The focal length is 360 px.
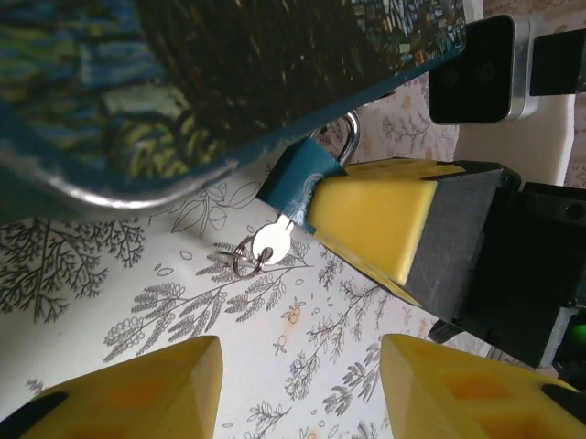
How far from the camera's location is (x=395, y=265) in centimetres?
11.1

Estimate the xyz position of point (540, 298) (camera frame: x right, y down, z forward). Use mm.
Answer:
(87, 28, 126)

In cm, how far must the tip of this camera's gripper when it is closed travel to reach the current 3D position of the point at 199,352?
2.8

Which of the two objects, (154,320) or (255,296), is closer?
(154,320)

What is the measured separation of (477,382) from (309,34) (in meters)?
0.078

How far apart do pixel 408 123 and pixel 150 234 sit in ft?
0.832

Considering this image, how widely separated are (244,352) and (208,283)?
1.49 inches

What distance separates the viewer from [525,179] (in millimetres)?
156

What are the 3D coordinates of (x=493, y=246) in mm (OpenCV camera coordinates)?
(79, 11, 142)

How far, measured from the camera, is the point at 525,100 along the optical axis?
5.66 inches

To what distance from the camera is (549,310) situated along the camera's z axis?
0.122 metres

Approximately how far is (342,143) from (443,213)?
0.119 metres

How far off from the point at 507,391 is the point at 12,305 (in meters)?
0.117

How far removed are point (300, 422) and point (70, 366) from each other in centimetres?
12.5

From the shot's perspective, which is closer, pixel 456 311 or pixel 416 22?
pixel 416 22

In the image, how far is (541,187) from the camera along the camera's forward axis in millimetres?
144

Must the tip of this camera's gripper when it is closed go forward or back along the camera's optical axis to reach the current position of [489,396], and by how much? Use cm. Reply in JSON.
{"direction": "back", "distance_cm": 2.3}

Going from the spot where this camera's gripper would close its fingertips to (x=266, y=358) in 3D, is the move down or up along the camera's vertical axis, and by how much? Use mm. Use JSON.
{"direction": "down", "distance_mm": 31}

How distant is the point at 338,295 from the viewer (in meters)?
0.216

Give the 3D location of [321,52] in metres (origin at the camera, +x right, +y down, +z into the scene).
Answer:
(0.005, -0.035, 0.074)

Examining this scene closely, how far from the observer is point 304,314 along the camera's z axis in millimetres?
190

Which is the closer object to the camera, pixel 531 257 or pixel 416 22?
pixel 416 22

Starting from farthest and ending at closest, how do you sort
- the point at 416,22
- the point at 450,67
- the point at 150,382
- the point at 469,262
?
the point at 450,67 > the point at 469,262 > the point at 416,22 > the point at 150,382

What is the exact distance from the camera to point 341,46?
78mm

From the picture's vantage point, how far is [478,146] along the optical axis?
17.5 centimetres

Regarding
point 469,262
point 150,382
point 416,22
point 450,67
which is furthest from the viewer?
point 450,67

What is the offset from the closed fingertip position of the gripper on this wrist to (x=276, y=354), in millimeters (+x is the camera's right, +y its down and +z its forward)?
(-11, 31, 79)
